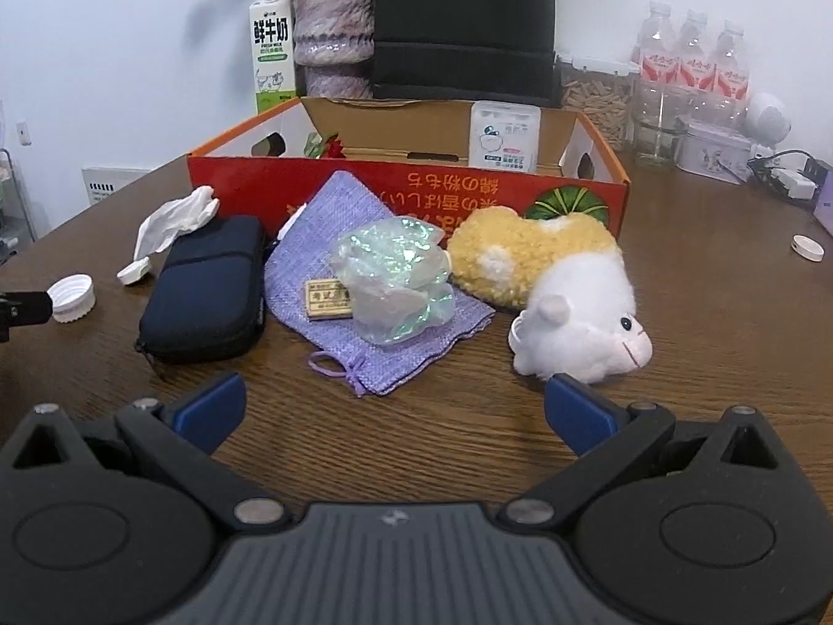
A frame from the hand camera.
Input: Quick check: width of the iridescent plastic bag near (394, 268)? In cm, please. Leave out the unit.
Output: 5.3
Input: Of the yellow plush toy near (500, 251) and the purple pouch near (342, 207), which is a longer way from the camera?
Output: purple pouch
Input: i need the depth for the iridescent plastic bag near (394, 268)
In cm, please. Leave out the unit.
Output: 22.2
